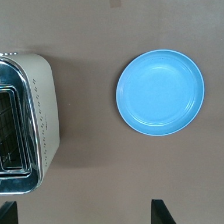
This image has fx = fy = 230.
Where along the depth axis is the blue plate at (x=160, y=92), counting from the camera?
A) 1.96 m B) 1.02 m C) 0.52 m D) 3.80 m
=> C
width of the blue plate at (x=160, y=92)?
A) 0.14 m B) 0.20 m
=> B
